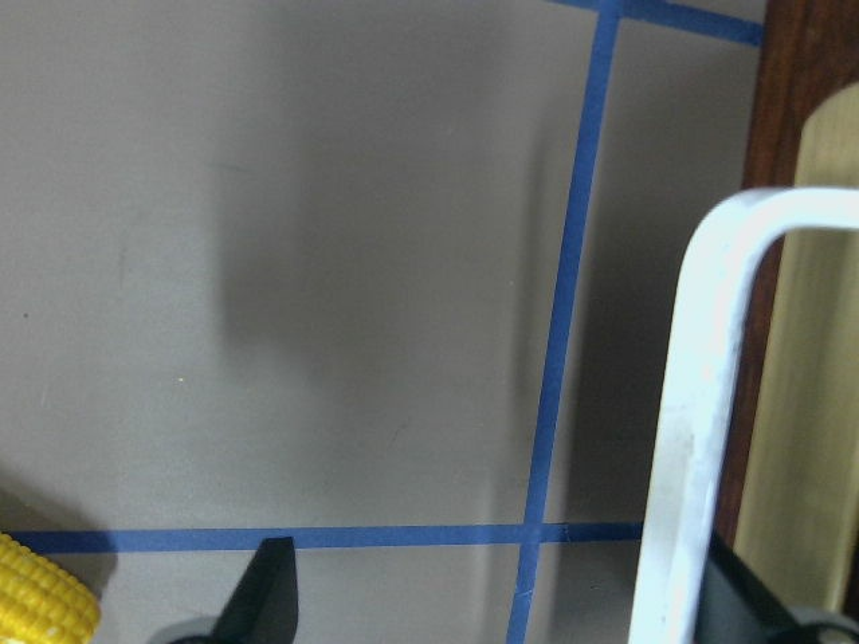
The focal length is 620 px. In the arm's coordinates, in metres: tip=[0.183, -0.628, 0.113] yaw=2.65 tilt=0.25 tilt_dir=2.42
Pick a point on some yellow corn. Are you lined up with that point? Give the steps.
Yellow corn: pixel (46, 607)
Going straight down, the gripper lands at: (397, 411)
Error right in the image ≈ -0.137 m
Error up in the image ≈ -0.052 m
Image right, in the arm's axes = (cos(yaw), sin(yaw)) = (cos(2.65), sin(2.65)) = (-0.882, 0.472)
Image up, in the arm's axes = (-sin(yaw), cos(yaw)) = (-0.472, -0.882)
Move = error right × image right + error up × image up = -0.137 × (-0.882, 0.472) + (-0.052) × (-0.472, -0.882) = (0.145, -0.019) m
New position = tip + move = (0.183, -0.628) + (0.145, -0.019) = (0.328, -0.647) m
Distance to move = √(0.145² + (-0.019)²) = 0.146 m
Lined up (within 0.02 m)? 0.146 ≥ 0.02, so no
